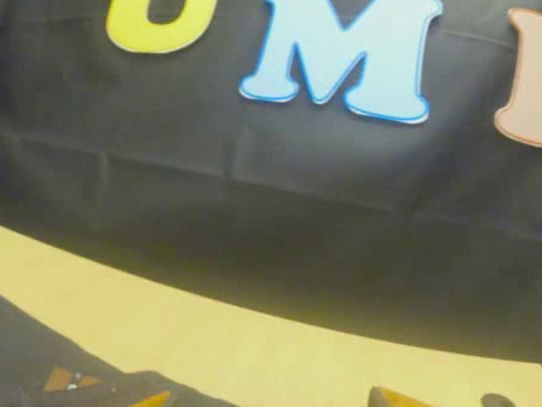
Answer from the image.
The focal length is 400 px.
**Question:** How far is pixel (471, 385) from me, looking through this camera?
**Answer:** 41.9 centimetres or so.

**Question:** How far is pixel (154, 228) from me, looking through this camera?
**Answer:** 74.7 centimetres or so.

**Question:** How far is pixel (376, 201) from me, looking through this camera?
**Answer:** 63.2 centimetres or so.

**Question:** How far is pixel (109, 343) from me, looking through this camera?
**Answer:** 40.6 centimetres or so.

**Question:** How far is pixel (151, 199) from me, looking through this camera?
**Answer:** 74.6 centimetres or so.

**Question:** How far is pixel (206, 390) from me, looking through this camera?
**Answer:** 35.4 centimetres or so.

